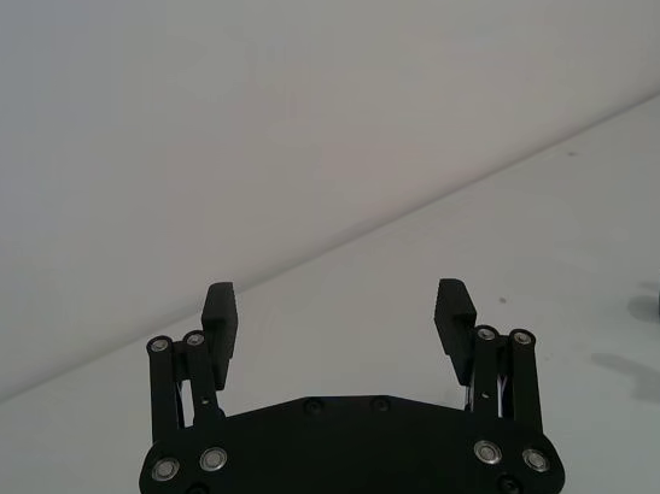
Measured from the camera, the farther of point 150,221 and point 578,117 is point 578,117.
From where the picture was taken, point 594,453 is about 24.6 cm away.
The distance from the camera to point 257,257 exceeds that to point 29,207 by 11.2 cm.
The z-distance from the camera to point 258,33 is 36.3 cm.
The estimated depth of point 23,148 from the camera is 32.0 cm.
